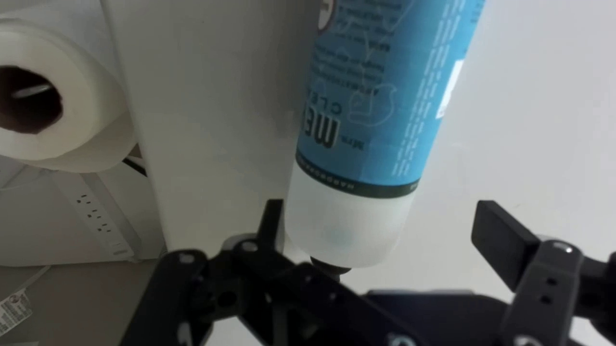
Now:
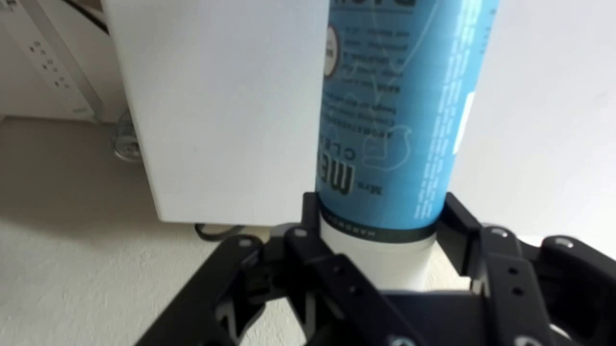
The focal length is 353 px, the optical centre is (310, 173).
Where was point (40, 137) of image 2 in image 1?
[81, 283]
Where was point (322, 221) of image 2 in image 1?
moved
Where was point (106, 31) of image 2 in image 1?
[145, 176]
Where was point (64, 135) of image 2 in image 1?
[104, 278]
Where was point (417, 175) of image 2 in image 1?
moved
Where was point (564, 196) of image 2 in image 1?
out of view
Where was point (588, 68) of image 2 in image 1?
out of view
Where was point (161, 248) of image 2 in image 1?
out of view
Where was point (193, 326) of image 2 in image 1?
on the gripper
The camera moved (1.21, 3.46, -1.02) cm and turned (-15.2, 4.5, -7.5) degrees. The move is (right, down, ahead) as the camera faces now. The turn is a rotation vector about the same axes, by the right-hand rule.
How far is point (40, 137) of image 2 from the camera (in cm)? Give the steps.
In image 1: (81, 283)
Lens distortion: small
Without the rotation = (81, 283) rotated by (15.2, -4.5, 7.5) degrees = (42, 157)
Shift in y = 157 - 137 = 20 px
Pixels from centre = 157 - 173 = -16 px
Depth = (focal length · move down - pixels from centre · move ahead) / shift = (353 · 3.46 - (-16) · (-1.02)) / 20 = (1221.38 - 16.32) / 20 = 1205.06 / 20 = 60.3 cm
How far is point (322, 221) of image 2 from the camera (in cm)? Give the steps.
In image 1: it moved, so can't triangulate
Estimated depth ≈ 15.3 cm
